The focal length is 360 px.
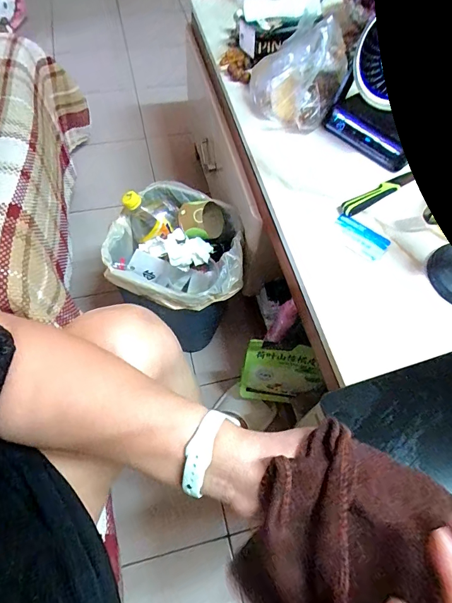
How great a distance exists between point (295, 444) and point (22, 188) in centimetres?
62.3

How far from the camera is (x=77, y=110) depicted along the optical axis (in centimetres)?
106.7

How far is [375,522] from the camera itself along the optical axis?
0.233 meters

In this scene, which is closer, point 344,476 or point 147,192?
point 344,476

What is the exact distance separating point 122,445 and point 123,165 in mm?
1193

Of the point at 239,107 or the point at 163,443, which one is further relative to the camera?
the point at 239,107

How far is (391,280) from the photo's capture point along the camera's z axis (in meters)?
0.503

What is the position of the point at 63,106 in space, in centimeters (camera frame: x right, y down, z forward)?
(-46.3, -55.5, 103.9)

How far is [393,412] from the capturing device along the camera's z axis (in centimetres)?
39.5

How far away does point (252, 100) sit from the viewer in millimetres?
659

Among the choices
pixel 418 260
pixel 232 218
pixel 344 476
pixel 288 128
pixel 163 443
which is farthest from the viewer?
pixel 232 218

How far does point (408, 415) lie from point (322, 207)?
0.322m

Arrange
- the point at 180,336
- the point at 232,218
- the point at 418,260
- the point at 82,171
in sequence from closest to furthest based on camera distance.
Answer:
the point at 418,260 → the point at 232,218 → the point at 180,336 → the point at 82,171

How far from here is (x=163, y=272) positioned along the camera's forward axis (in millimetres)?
694

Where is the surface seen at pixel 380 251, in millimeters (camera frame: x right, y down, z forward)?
(224, -72, 526)

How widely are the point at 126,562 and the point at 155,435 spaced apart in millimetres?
574

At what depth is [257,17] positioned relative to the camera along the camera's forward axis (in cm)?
72.3

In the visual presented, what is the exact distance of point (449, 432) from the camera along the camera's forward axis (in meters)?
0.387

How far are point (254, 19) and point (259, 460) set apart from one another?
81.3cm

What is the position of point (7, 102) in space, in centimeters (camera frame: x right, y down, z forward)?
(-43.6, -39.7, 72.7)

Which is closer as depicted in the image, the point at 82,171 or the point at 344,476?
the point at 344,476

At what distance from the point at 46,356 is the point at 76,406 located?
49 mm

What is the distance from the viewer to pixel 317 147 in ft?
2.117
